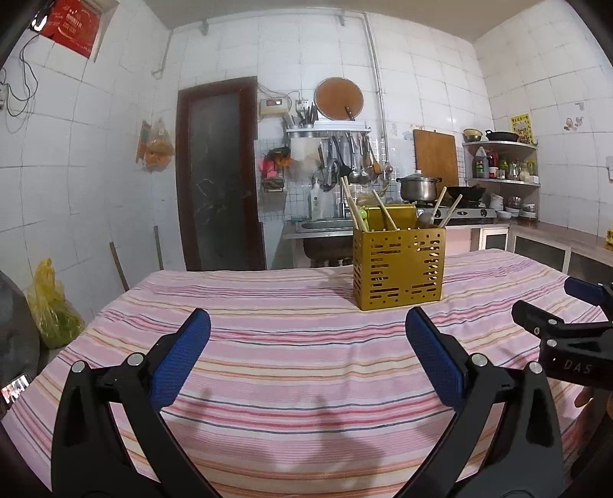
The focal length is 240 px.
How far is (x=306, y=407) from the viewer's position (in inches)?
7.15

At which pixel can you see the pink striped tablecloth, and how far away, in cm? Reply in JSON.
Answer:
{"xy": [291, 368], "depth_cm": 24.0}

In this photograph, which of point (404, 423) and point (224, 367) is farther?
point (224, 367)

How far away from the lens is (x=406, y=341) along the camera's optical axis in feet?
0.871

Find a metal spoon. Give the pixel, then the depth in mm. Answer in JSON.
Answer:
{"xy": [425, 219], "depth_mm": 398}

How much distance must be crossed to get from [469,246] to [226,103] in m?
1.994

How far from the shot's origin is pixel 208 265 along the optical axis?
174.7cm

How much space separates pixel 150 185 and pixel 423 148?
7.146 ft

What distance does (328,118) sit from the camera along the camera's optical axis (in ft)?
5.024

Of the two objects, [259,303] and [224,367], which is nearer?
[224,367]

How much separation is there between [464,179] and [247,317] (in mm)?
2115

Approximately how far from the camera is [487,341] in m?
0.224

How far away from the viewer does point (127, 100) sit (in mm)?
1056

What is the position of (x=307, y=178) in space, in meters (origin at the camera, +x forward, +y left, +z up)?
(1.615, -0.010, 0.461)

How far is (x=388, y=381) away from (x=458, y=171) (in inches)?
81.14

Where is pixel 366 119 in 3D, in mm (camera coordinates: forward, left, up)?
(1551, -450, 934)

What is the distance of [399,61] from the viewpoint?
4.756ft

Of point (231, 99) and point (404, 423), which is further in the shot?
point (231, 99)

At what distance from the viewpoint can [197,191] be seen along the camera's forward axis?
162.0 centimetres
